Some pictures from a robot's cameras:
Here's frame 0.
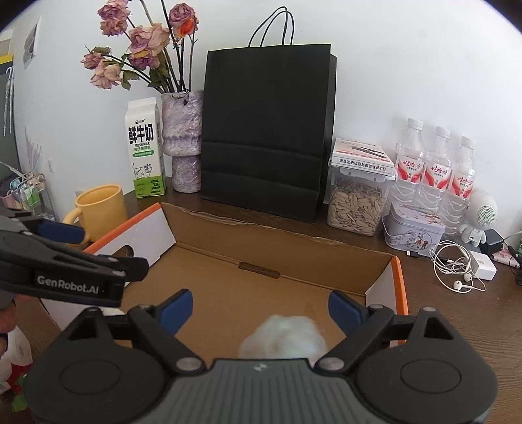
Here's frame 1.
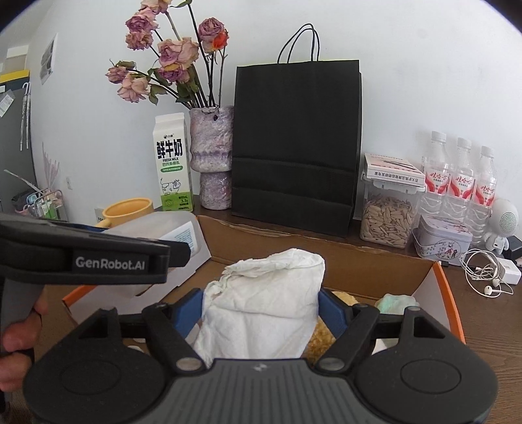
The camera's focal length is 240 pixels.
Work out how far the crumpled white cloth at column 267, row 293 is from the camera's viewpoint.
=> 12.4 cm, roughly.
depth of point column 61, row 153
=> 112.1 cm or so.
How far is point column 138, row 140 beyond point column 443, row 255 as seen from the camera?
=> About 40.7 cm.
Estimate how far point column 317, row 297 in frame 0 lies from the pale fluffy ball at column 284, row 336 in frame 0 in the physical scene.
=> Best guess: 7.2 cm.
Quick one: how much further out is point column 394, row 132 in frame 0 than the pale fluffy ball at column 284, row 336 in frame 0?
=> Around 17.3 cm deeper.
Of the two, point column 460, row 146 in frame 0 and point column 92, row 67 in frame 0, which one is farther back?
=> I think point column 92, row 67 in frame 0.
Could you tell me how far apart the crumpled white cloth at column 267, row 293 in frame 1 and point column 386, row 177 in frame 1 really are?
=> Around 30.1 cm, point to point.
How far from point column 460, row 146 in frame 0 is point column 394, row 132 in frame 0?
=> That's roughly 15.1 cm.
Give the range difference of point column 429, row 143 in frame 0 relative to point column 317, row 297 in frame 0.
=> Around 9.2 cm deeper.
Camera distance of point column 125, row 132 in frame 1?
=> 77.3 cm, roughly.
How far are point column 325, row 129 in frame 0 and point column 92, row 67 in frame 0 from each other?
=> My estimate is 61.1 cm.
